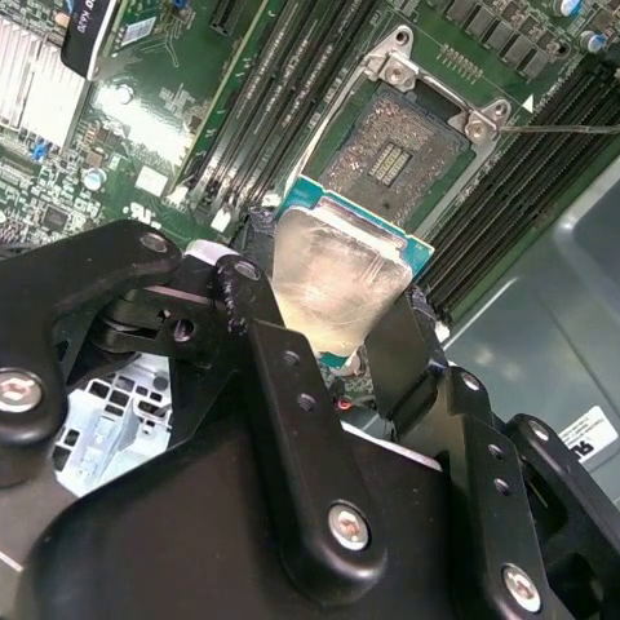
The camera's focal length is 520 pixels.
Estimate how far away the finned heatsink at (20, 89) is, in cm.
23.2
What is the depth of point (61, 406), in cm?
6.4
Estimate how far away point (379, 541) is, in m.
0.063
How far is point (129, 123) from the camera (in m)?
0.237
